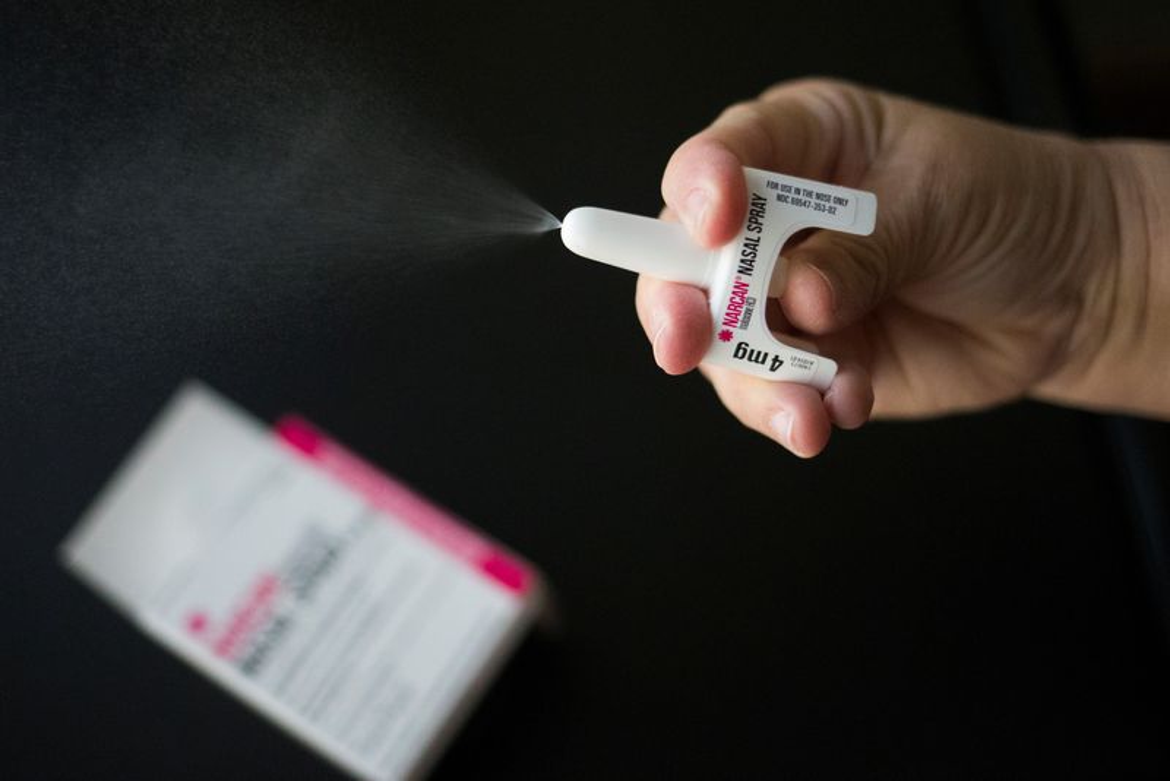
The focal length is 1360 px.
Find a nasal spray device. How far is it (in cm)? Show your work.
Pixel: (733, 265)
Endpoints: (560, 236), (870, 233)
Apparent size = √((870 − 560)² + (236 − 233)²) = 310 px
Real size ≈ 8.4 cm
Depth = focal length × real size / apparent size = 1360 × 8.4 / 310 = 36.9 cm
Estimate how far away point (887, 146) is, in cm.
47.4
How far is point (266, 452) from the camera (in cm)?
54.4
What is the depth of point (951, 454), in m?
0.536
